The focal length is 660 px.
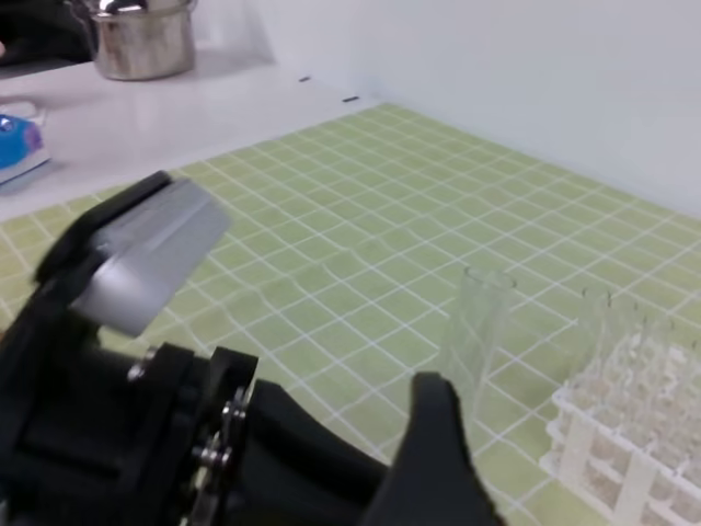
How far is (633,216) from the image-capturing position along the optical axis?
760mm

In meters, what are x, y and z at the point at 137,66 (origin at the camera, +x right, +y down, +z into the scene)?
(-0.366, -0.392, 1.221)

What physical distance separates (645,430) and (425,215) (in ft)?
1.342

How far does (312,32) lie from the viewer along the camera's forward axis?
118.3 cm

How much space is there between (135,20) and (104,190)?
0.479 metres

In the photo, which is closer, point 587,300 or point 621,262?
point 587,300

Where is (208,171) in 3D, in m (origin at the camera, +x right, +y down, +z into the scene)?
(-0.173, -0.147, 0.887)

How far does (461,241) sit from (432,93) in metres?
0.376

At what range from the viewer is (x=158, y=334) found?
59.6cm

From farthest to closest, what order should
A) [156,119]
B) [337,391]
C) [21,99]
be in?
[21,99] → [156,119] → [337,391]

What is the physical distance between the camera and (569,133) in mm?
850

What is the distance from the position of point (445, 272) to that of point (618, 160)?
0.301 m

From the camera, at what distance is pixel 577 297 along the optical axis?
632 millimetres

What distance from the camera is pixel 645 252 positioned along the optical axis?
69.5 centimetres

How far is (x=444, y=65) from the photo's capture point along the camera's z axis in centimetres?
97.1

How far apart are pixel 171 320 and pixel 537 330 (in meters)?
0.330

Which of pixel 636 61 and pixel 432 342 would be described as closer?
pixel 432 342

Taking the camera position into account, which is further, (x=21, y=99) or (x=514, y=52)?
(x=21, y=99)

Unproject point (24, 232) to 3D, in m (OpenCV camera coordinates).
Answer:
(-0.352, -0.055, 0.753)

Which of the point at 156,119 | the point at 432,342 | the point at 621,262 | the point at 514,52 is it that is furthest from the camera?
the point at 156,119

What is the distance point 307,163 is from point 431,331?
1.289ft

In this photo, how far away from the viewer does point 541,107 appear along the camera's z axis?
0.868 m

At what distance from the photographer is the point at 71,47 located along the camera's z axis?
1.852 meters
